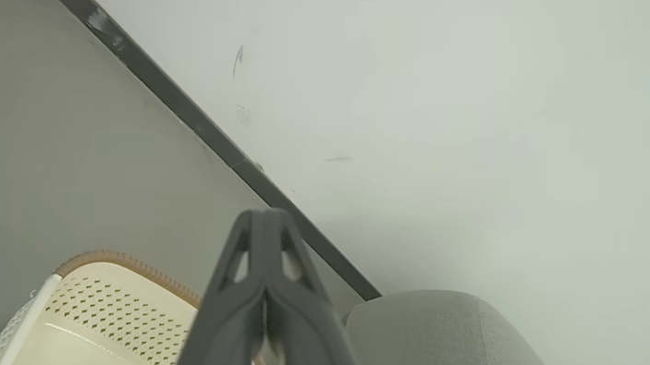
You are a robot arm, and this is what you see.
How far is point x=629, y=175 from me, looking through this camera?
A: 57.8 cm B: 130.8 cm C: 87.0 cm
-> C
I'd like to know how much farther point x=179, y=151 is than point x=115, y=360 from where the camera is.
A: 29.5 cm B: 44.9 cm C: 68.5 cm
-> A
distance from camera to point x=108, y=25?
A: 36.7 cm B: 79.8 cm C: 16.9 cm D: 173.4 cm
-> B
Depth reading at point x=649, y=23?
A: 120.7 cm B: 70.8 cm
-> B
